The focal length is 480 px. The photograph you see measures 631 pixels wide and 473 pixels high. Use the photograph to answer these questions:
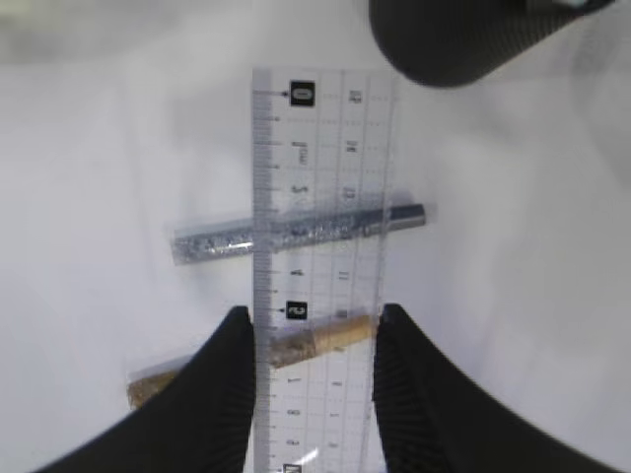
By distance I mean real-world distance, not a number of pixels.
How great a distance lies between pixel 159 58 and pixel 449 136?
156mm

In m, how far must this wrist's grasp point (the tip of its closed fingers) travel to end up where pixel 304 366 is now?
0.012

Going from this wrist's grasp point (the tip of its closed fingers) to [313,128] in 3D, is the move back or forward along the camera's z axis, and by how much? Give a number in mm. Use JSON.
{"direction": "back", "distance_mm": 19}

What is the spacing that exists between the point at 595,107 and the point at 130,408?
0.968ft

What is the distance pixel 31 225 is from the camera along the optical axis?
251 millimetres

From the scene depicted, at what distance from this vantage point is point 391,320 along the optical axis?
0.107m

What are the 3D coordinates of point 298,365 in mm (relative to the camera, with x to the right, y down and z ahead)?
(-5, 37, 121)

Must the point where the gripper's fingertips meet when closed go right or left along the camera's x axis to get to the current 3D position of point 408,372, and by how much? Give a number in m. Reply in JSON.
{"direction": "right", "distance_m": 0.017}

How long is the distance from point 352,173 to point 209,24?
0.589 ft

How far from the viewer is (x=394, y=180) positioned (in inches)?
10.18

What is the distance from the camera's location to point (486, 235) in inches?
10.34

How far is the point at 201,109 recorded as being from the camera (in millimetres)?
251

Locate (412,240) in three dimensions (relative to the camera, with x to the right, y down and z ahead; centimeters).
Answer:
(5.1, 1.2, 26.1)

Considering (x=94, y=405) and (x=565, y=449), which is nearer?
(x=565, y=449)

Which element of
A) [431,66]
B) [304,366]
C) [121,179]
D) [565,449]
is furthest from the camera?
[121,179]

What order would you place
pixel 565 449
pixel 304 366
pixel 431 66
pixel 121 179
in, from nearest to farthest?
pixel 565 449 → pixel 304 366 → pixel 431 66 → pixel 121 179

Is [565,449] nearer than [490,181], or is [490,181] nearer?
[565,449]

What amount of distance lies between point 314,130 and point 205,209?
0.163m

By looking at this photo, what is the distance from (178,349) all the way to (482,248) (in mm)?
171

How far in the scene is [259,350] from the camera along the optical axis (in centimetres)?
11.9

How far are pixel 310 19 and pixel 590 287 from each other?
208mm

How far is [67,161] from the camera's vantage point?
25.0cm

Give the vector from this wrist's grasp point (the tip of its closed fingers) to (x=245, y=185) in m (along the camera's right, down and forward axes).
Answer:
(-0.037, -0.042, 0.134)

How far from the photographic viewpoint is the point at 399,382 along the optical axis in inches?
3.63

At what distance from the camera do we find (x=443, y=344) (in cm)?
26.5

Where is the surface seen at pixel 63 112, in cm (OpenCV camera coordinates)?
(-12.9, -5.3, 24.8)
